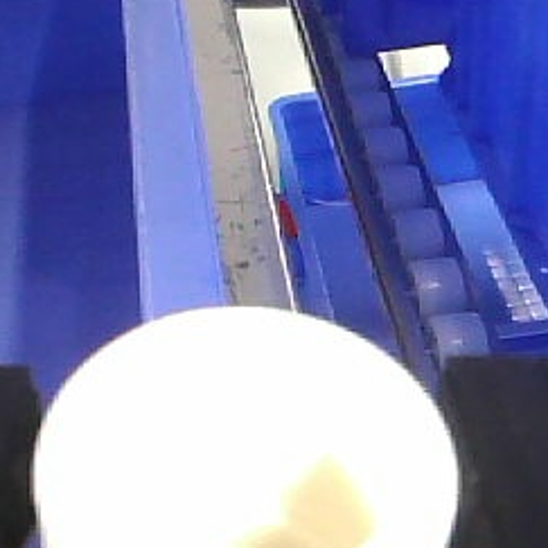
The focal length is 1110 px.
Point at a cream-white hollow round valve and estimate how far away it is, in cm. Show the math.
Location: (246, 474)
Edge pixels: (37, 506), (456, 506)
Span in pixels = 456 - 37 = 419 px
Actual span ≈ 3.4 cm
Depth = focal length · actual span / span in pixels = 1110 · 3.4 / 419 = 9.0 cm
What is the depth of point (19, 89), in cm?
61.8
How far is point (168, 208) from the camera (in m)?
0.285
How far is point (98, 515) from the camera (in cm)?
8.8
